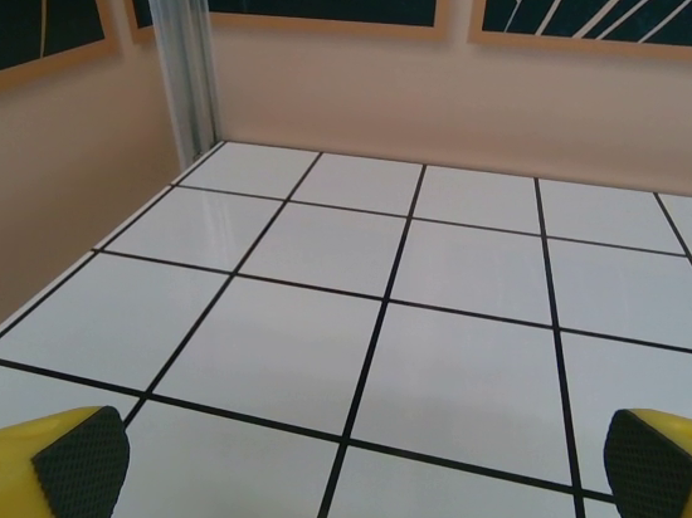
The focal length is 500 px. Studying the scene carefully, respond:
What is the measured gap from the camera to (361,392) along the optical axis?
246 mm

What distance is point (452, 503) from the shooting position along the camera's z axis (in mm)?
200

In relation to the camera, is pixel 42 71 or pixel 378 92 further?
pixel 378 92

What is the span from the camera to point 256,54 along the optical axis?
481 millimetres

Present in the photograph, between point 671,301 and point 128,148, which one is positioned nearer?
point 671,301

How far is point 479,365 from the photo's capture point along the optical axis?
26.1 cm

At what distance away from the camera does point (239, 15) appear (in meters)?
0.47

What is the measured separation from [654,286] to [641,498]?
277mm

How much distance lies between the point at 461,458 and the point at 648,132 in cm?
36.4

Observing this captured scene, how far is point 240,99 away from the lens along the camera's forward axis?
1.672 ft

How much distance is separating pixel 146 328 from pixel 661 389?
0.28 meters

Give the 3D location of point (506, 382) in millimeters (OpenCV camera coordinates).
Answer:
(82, 63, 251)

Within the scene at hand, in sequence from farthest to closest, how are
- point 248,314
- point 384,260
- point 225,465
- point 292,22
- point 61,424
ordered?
point 292,22
point 384,260
point 248,314
point 225,465
point 61,424

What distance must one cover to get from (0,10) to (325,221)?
24.6 centimetres

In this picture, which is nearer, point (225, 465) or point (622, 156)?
point (225, 465)

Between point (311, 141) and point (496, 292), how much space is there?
28.2 centimetres

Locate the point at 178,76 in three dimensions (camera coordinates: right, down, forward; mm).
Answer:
(-160, -174, 473)

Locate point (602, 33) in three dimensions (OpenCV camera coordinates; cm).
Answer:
(21.1, -18.6, 39.8)

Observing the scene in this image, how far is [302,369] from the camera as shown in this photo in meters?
0.26

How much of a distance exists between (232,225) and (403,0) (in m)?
0.24

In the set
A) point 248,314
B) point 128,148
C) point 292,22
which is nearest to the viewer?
point 248,314

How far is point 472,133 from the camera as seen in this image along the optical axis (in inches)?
18.52

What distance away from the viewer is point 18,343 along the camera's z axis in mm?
273
